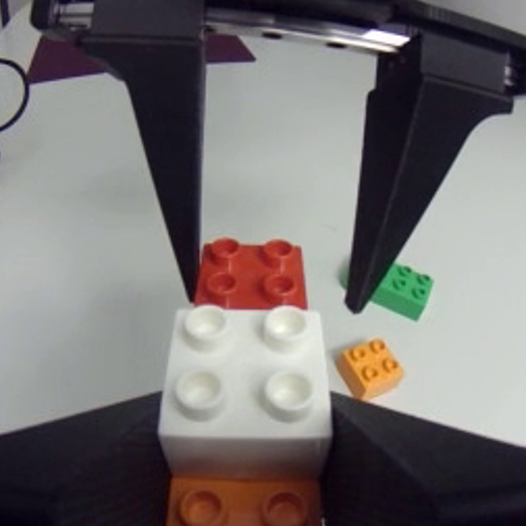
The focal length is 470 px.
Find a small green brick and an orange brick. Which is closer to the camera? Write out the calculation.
Small green brick: at (406, 290), depth ≈ 34.0 cm
Orange brick: at (373, 366), depth ≈ 28.7 cm
Comparison: 28.7 < 34.0
Answer: orange brick
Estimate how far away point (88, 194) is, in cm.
41.9
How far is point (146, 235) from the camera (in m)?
0.385
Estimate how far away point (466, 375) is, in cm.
31.2
